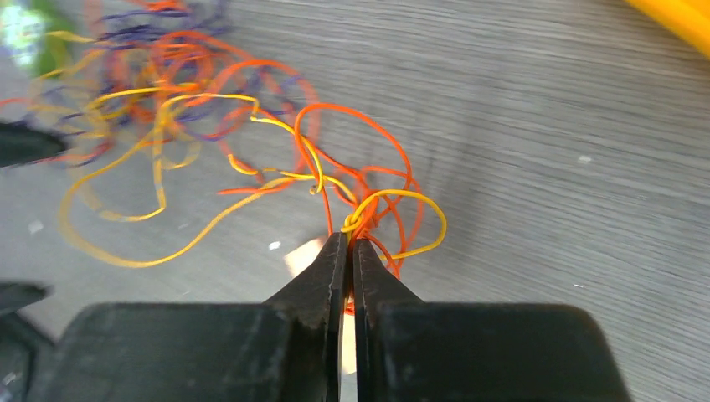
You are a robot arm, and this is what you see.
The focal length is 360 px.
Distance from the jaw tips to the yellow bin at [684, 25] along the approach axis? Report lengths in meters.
0.036
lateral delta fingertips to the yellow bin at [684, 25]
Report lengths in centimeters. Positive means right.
+10.9
